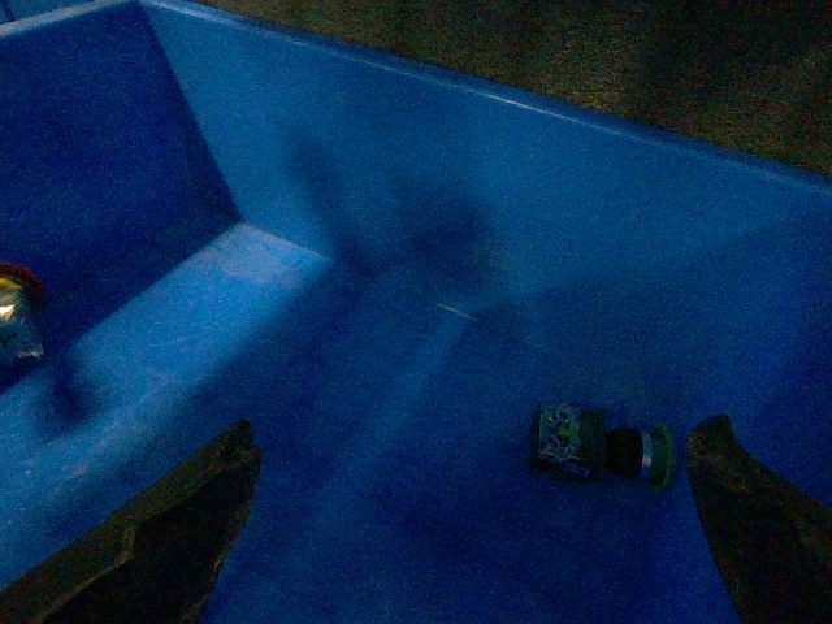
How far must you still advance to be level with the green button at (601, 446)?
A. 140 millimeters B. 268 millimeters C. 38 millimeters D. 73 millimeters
A
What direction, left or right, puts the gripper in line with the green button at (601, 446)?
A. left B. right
B
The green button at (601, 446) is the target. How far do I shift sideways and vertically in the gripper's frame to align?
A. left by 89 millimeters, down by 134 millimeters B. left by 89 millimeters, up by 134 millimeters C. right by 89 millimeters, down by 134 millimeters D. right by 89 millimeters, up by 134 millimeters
C
